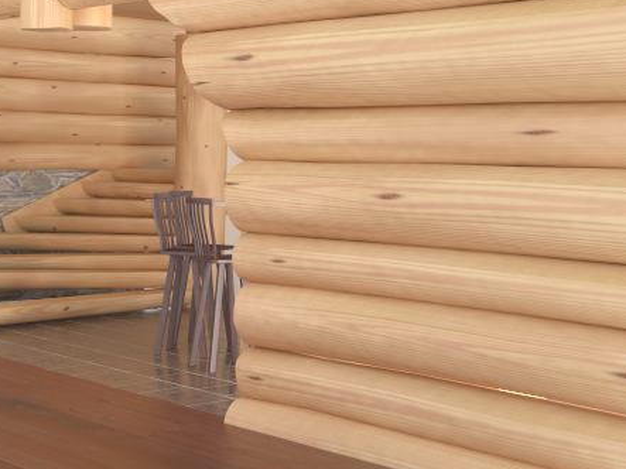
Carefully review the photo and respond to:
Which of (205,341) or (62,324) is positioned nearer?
(205,341)

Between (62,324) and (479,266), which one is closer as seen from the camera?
(479,266)

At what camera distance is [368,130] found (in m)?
7.16

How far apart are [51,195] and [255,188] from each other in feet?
21.1

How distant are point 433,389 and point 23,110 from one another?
7701 mm

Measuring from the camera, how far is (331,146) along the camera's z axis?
738 cm

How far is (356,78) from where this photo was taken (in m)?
7.03

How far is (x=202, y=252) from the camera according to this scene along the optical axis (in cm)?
963

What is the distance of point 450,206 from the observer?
662 cm

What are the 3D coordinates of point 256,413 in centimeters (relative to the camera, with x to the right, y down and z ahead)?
(-35, 108, 769)

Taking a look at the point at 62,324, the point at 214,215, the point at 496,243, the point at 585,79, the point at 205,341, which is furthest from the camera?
the point at 214,215

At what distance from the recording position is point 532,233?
249 inches

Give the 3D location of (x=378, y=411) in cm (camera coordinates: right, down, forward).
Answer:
(35, 97, 707)

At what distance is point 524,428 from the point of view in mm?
6401

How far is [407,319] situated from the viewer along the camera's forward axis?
689 centimetres

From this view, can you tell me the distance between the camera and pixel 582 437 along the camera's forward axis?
20.3 feet

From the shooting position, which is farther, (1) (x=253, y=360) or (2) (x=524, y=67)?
(1) (x=253, y=360)

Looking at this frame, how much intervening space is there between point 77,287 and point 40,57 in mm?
2628

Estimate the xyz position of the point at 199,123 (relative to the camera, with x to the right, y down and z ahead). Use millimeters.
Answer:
(-1188, -1170, 13184)

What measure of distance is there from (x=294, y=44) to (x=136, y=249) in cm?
624

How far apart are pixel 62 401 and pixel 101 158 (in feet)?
19.8

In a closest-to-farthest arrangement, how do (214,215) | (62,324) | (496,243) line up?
(496,243)
(62,324)
(214,215)

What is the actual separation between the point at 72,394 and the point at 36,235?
15.4 ft
